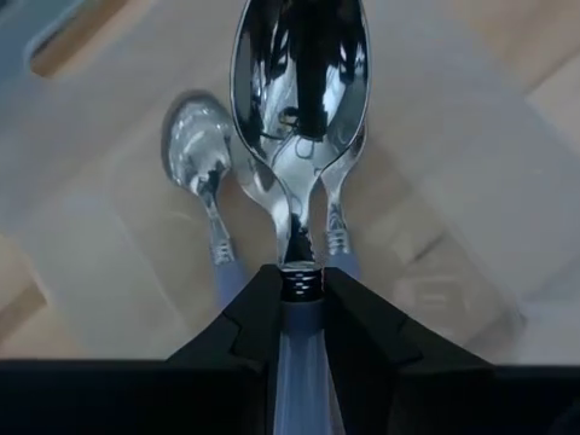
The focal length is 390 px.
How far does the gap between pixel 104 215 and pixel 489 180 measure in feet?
0.556

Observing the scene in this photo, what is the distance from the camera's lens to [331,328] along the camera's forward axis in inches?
3.62

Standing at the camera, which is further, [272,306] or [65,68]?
[65,68]

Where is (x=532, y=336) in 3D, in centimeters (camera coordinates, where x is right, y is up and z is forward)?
(9.3, -4.6, 15.4)

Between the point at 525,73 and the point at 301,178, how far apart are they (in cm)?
11.6

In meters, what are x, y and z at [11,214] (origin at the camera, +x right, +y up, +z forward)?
(-0.138, 0.002, 0.186)

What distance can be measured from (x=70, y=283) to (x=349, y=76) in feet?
0.511

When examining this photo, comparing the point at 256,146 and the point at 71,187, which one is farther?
the point at 71,187

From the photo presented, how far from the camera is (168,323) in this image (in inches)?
6.76

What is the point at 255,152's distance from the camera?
110 mm

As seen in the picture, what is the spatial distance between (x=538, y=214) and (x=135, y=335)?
6.96 inches

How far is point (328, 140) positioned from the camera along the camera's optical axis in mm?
112

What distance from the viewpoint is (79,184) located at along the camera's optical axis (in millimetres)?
183

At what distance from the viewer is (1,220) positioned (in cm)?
18.7

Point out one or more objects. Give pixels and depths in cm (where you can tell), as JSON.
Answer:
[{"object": "silver spoon", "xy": [299, 109], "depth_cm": 10.9}, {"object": "clear bin", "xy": [41, 181]}]

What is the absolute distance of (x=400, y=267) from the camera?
161 mm

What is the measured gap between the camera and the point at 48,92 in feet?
0.622
